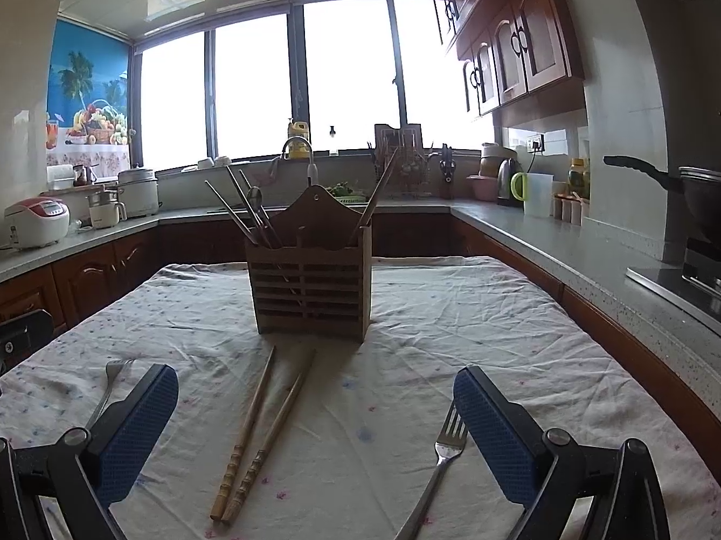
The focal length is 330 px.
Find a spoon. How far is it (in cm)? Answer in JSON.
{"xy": [113, 368], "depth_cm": 32.3}
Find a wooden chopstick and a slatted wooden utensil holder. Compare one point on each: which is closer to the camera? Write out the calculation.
Wooden chopstick: pixel (245, 434), depth ≈ 24.8 cm
Slatted wooden utensil holder: pixel (307, 288), depth ≈ 40.0 cm
Depths: 24.8 < 40.0
Closer to the camera: wooden chopstick
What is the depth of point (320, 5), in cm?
179.4
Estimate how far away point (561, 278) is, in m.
0.458
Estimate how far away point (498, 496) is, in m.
0.158
